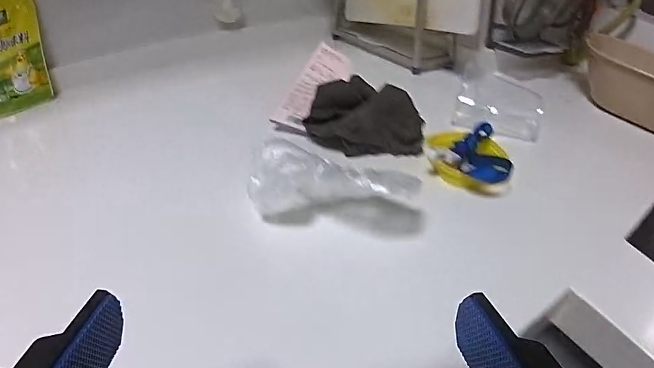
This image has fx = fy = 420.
Input: Is the claim 'the yellow pouch at 1,38 is not on the left side of the photo' correct?
[A] yes [B] no
Output: [B]
Input: Which direction, right or left, would you tug the yellow pouch at 1,38 to get it farther from the middle of the image?
[A] left [B] right
Output: [A]
Input: Panning which way, right or left, would bring the tan bowl at 638,84 through the centre of the view before it exits?
[A] right [B] left
Output: [A]
